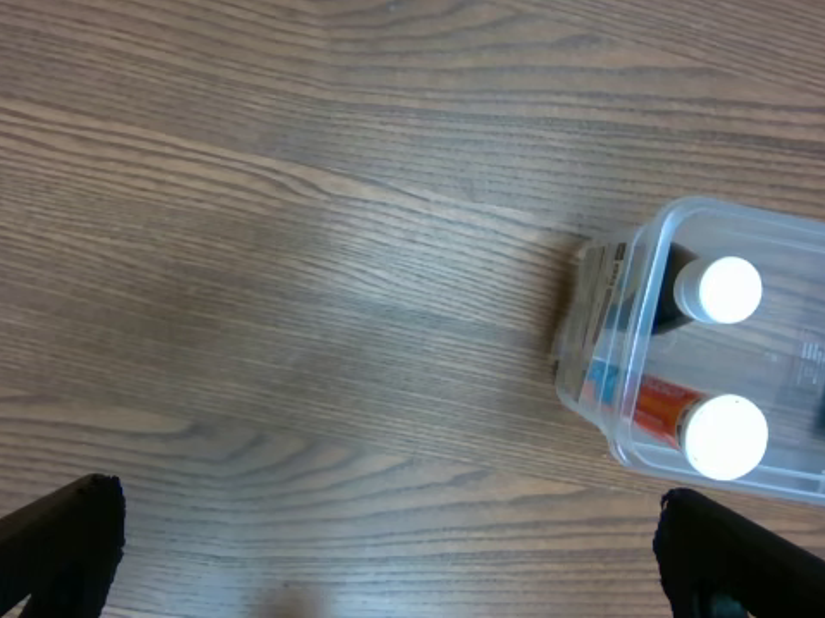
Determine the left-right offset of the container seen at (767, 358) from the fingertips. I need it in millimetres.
Should be 255 mm to the right.
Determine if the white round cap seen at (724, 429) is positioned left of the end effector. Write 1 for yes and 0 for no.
0
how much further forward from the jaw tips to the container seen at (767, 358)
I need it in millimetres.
I'd say 250 mm.
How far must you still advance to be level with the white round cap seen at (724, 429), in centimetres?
Roughly 10.5 cm.
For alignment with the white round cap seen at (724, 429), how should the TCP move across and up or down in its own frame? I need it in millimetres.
Shift 133 mm to the right and 66 mm down.
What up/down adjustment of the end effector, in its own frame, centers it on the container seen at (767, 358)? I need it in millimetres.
The TCP, moving up or down in the gripper's own frame to center on the container seen at (767, 358), needs to go 122 mm down.
